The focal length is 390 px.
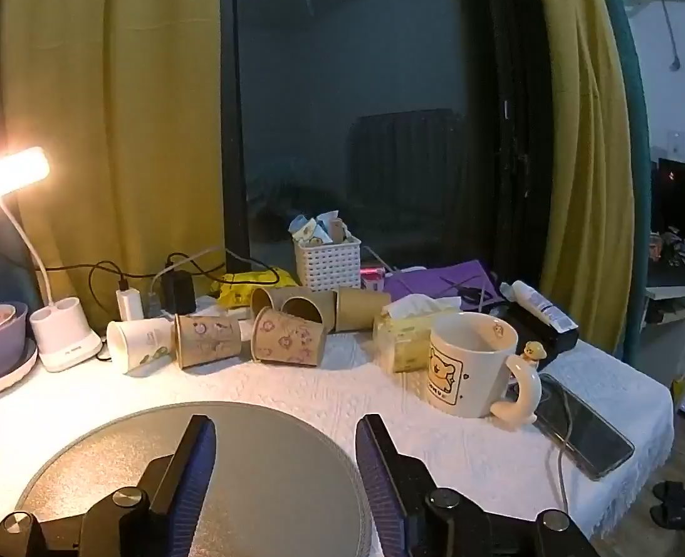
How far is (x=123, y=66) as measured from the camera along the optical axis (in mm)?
437

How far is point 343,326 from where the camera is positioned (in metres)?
0.557

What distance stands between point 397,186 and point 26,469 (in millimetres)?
1006

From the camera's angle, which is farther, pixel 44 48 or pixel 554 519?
pixel 44 48

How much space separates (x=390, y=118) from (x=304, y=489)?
916mm

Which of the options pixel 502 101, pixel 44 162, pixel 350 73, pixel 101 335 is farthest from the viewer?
pixel 502 101

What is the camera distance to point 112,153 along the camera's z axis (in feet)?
1.634

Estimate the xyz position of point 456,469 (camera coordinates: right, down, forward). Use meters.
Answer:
(0.109, 0.167, 0.309)

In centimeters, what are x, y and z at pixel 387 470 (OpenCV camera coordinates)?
(1.2, 4.7, 8.7)

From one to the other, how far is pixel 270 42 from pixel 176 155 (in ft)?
1.228

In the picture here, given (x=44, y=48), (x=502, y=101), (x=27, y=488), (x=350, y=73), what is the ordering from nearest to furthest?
(x=27, y=488), (x=44, y=48), (x=350, y=73), (x=502, y=101)

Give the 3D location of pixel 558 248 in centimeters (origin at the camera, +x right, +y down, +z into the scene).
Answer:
(62.6, -10.1, 99.4)

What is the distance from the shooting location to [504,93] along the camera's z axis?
97.3 cm

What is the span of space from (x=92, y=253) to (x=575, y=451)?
27.67 inches

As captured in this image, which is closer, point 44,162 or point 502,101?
point 44,162

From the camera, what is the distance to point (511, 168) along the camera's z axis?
1.036 m

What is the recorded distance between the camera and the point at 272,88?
73.2 cm

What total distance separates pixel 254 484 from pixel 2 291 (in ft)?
1.741

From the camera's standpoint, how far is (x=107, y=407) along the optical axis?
377 millimetres

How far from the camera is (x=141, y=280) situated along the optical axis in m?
0.557

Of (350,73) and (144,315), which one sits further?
(350,73)

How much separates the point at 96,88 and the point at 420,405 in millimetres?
643

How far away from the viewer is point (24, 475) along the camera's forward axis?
24.6 cm
